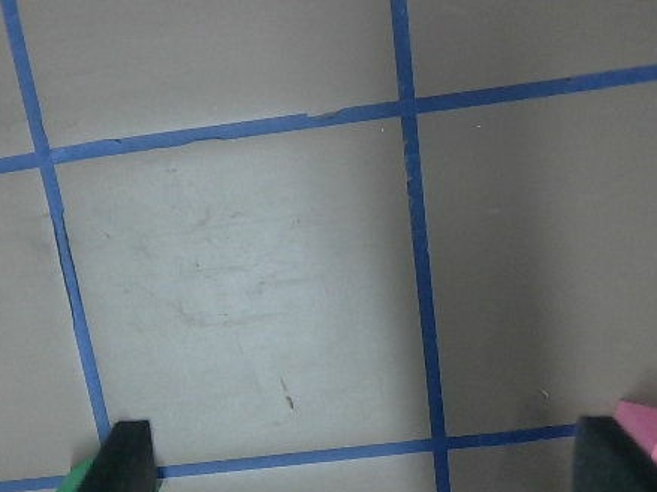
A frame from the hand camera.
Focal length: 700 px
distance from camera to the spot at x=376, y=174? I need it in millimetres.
453 mm
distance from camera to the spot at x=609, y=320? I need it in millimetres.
473 mm
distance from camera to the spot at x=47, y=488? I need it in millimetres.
511 mm
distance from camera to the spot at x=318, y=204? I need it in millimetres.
458 mm
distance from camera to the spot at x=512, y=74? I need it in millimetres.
437 mm
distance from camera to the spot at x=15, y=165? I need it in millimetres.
455 mm
